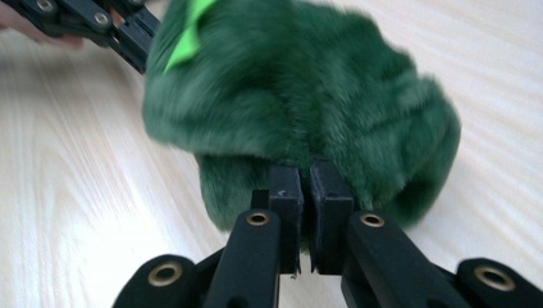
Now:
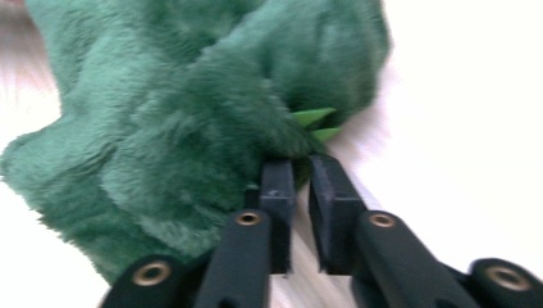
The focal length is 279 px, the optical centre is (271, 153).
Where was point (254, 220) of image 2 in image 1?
on the gripper
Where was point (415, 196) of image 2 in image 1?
hidden
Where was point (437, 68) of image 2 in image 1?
hidden
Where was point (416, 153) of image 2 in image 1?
hidden
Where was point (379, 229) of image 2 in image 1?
on the gripper
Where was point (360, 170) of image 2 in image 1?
hidden
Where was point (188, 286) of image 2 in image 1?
on the gripper
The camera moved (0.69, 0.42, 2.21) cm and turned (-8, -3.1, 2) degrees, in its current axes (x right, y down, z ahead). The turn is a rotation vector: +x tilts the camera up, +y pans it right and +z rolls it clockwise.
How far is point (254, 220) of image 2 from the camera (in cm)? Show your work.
Match in image 1: it moves with the camera, so can't triangulate
Depth by eye ~ 6.9 cm
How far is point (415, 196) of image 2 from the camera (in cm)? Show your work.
Match in image 1: hidden, so can't triangulate
Depth by eye ~ 12.0 cm
